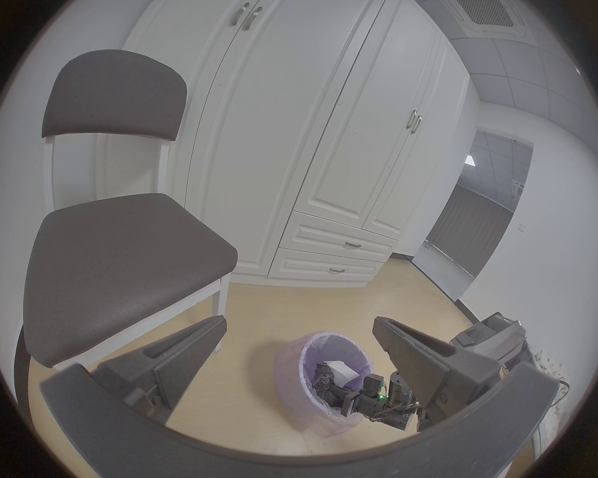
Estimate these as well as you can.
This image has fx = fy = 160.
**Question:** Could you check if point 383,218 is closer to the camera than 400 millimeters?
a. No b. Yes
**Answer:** a

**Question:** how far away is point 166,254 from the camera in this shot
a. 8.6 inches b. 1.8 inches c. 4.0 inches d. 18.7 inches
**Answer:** a

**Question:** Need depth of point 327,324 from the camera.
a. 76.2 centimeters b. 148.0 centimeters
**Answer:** a

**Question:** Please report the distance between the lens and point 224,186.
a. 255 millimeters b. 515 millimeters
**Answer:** b

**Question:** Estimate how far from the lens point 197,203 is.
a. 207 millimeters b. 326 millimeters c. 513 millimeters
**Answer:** c

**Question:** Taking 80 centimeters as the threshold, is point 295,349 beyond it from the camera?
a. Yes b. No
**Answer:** b

